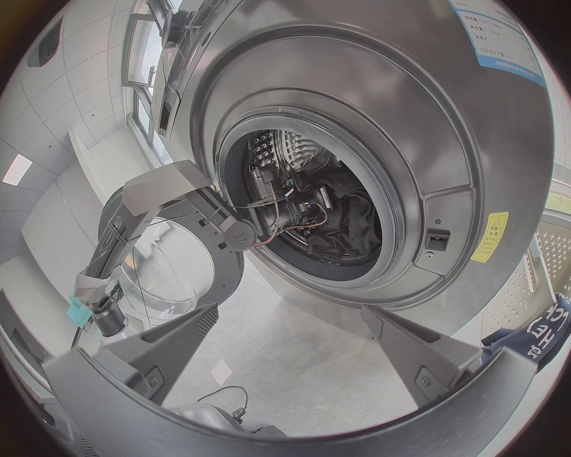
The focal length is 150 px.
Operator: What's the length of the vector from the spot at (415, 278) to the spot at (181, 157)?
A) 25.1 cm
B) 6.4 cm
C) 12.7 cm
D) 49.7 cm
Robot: D
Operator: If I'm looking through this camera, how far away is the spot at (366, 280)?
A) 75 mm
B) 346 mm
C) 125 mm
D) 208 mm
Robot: D
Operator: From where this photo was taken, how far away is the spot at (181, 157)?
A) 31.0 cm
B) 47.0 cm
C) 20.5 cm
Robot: A
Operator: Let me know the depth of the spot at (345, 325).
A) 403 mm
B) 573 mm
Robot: A
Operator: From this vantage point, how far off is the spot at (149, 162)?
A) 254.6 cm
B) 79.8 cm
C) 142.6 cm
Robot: A
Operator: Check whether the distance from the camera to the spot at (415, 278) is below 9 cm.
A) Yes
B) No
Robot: B
